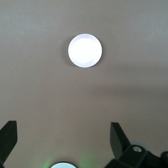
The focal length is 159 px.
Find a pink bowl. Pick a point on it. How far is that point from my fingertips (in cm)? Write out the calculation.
Where the fingertips would meet: at (63, 131), depth ≈ 16.4 cm
Pink bowl: at (85, 50), depth ≈ 60.4 cm
Ahead = object depth − fingertip depth = 60.4 − 16.4 = 44.0 cm
Right of the fingertips ≈ 5.3 cm
Down from the fingertips ≈ -14.0 cm
Straight-line distance = √(ahead² + right² + down²) = √(44.0² + 5.3² + (-14.0)²) = 46.5 cm
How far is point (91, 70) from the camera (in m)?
0.617
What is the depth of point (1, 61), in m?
0.622
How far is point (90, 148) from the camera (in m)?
0.666
